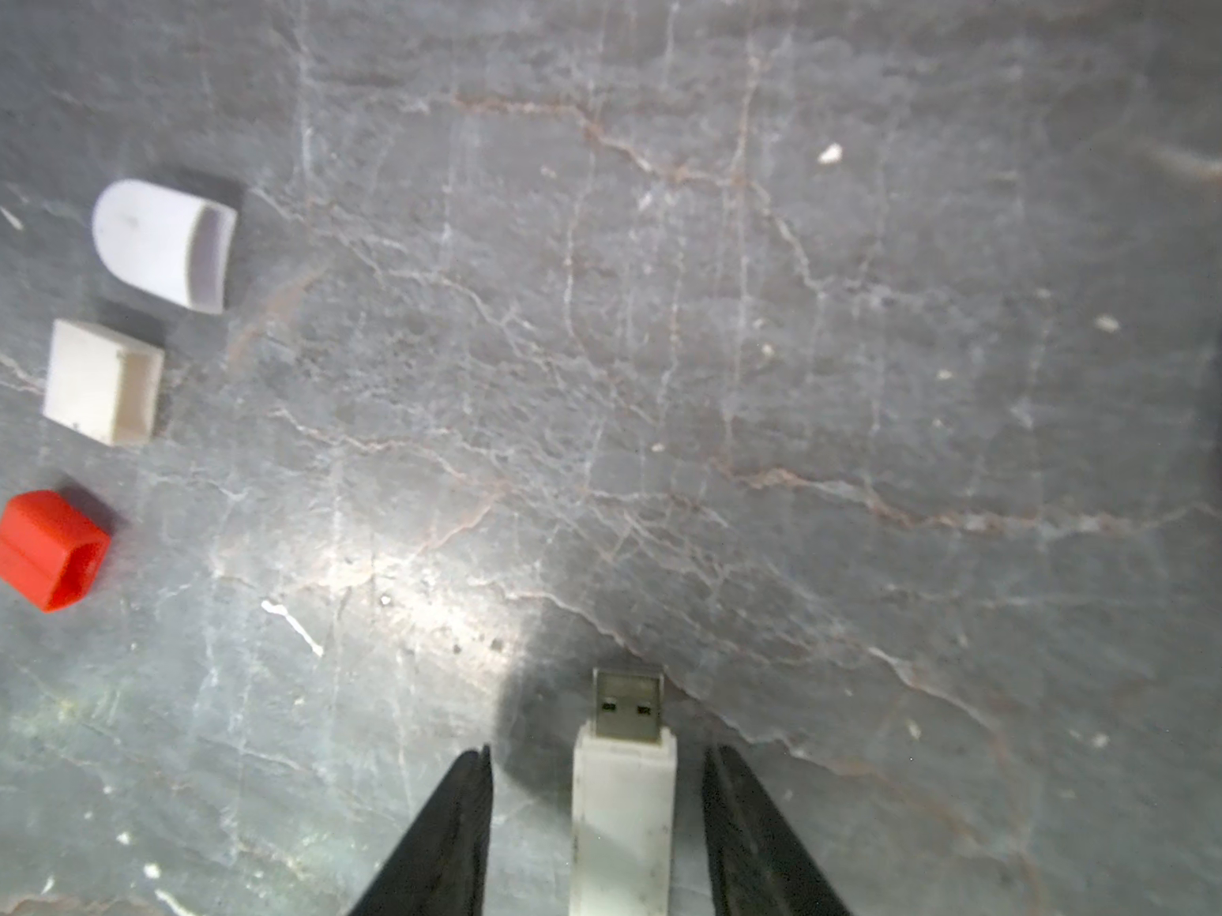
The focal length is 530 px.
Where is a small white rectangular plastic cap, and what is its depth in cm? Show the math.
Position in the image: (104, 366)
Edge pixels: (94, 439), (110, 329)
Size in pixels = √((110 − 94)² + (439 − 329)²) = 111 px
Real size ≈ 1.9 cm
Depth = focal length × real size ÷ size in pixels = 530 × 1.9 ÷ 111 = 9.1 cm
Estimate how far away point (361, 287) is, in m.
0.094
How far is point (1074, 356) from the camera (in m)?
0.079
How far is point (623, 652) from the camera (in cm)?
9.6
